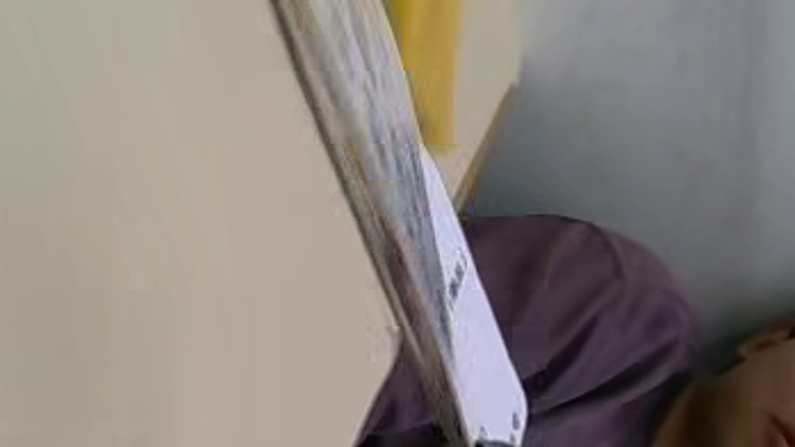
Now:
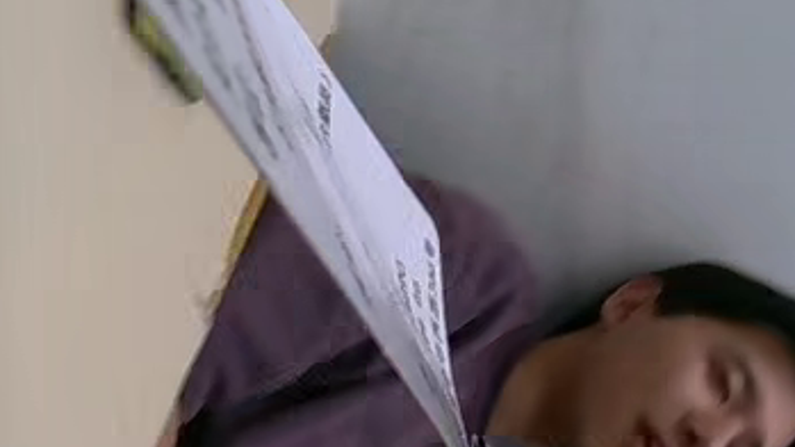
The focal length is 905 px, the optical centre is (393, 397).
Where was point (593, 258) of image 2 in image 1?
[762, 307]
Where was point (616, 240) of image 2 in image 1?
[787, 289]
